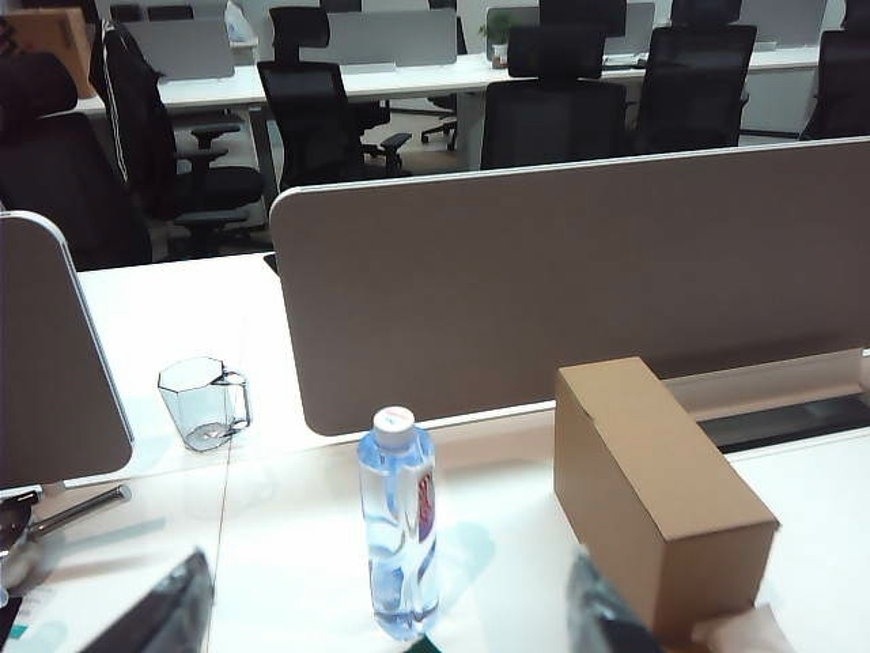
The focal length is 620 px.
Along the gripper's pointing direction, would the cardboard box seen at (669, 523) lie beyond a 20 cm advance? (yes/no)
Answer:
Yes
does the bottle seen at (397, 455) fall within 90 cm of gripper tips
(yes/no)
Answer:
Yes
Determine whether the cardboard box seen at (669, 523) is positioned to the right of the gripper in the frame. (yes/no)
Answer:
Yes
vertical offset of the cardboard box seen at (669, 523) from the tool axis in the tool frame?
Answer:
26.8 cm down
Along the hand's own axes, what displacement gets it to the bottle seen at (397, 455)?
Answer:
3.2 cm left; 23.8 cm down; 30.6 cm forward
